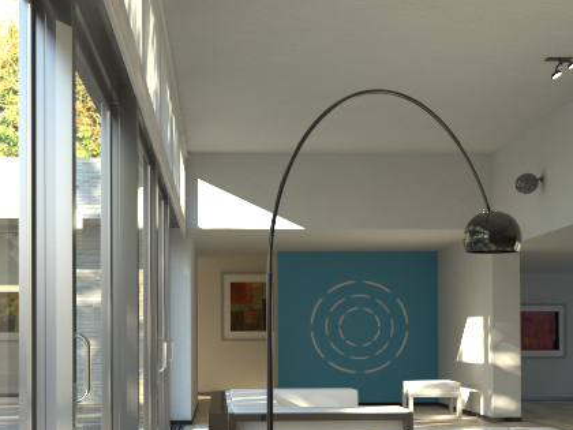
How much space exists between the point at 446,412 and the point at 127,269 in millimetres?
9350

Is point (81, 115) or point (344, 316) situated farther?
point (344, 316)

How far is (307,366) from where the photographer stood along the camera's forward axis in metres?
16.9

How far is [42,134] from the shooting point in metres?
4.06

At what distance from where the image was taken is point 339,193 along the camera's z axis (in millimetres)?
13751

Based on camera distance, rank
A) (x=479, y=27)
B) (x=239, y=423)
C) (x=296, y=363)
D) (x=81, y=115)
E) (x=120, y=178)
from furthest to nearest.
(x=296, y=363) > (x=479, y=27) > (x=120, y=178) > (x=239, y=423) > (x=81, y=115)

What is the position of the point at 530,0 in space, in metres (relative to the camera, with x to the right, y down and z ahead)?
(1.52, -1.33, 7.66)

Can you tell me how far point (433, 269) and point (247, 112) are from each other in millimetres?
6579

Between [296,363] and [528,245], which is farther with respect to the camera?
[296,363]

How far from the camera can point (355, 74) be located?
973cm

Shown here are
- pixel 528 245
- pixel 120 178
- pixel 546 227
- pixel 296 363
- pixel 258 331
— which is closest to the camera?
pixel 120 178

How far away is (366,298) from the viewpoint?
673 inches

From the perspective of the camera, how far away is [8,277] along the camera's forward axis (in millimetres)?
3561

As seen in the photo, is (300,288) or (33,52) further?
(300,288)

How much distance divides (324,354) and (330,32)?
9138mm

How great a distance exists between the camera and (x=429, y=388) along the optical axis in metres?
14.1

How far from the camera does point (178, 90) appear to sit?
33.9 ft

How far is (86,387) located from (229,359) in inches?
661

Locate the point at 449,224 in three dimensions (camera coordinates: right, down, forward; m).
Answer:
(1.85, 0.11, 13.78)

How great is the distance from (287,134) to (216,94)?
2102 millimetres

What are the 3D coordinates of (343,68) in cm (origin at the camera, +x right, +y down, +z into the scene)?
(44, -113, 954)

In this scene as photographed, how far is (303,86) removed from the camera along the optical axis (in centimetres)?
1019

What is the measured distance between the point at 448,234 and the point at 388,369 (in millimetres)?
3252
